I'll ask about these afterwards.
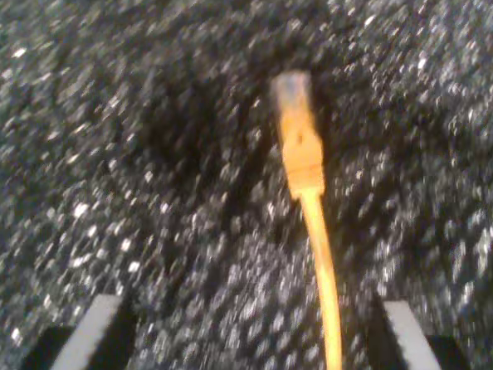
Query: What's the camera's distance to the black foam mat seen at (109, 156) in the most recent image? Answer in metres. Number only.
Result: 0.170
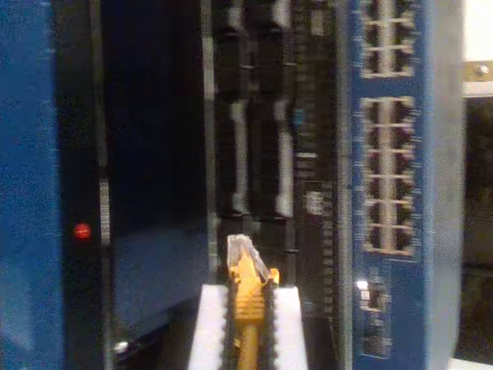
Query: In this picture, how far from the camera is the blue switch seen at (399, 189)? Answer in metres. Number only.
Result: 0.283
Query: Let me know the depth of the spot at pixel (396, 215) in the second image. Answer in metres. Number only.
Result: 0.285
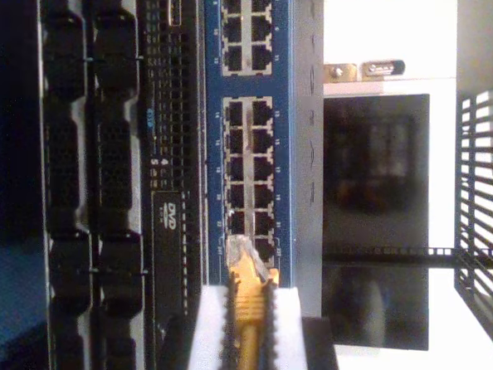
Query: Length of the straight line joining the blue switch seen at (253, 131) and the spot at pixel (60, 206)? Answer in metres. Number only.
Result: 0.107
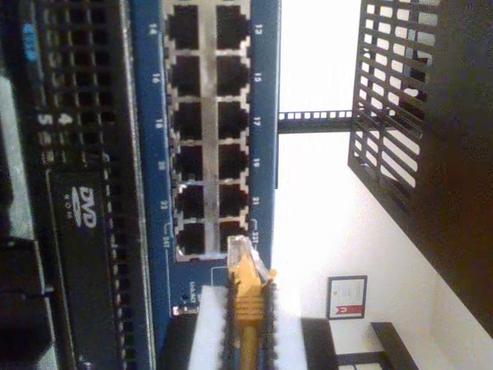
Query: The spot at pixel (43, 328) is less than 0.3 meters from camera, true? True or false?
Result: true
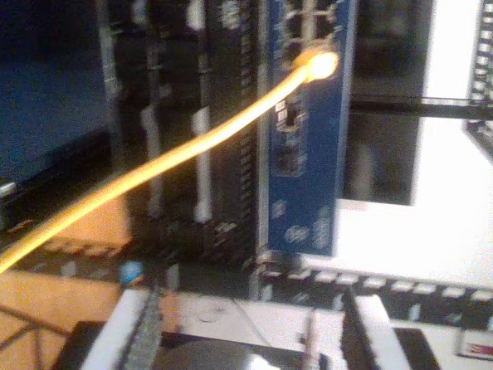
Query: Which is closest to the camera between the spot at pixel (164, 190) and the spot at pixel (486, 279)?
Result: spot at pixel (164, 190)
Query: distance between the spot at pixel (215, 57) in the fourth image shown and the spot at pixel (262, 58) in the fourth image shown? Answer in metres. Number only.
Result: 0.015
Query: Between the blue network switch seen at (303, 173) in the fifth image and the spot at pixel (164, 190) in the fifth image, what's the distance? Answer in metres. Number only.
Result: 0.087
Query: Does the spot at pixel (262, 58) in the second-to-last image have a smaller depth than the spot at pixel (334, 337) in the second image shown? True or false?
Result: true
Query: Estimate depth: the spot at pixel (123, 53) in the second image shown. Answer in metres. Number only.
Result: 0.393
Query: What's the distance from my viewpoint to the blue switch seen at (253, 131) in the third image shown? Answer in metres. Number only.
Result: 0.260
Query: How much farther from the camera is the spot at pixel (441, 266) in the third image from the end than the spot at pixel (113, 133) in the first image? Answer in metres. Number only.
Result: 0.777
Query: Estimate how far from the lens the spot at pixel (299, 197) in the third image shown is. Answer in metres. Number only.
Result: 0.283
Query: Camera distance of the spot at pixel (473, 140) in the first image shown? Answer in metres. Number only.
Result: 0.173
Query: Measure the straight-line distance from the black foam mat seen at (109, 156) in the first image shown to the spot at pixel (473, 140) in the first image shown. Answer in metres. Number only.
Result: 0.123
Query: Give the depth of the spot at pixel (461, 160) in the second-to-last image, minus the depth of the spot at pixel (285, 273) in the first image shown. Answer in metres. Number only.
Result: 0.167
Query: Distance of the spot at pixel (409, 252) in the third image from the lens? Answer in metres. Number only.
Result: 0.983
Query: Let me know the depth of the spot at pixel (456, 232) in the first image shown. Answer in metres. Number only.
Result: 0.184
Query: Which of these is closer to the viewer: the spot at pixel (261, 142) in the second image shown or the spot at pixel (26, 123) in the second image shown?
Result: spot at pixel (261, 142) in the second image shown
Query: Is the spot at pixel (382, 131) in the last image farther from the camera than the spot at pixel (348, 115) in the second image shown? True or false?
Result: true
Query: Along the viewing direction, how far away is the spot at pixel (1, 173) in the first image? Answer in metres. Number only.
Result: 0.171
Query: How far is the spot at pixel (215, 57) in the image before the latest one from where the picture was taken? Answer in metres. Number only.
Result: 0.155
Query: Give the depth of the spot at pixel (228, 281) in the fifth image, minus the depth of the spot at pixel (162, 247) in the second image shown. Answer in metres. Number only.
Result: -0.121
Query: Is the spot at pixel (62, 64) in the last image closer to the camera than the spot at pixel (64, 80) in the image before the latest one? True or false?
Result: false
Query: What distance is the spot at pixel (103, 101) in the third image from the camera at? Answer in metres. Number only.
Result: 0.259
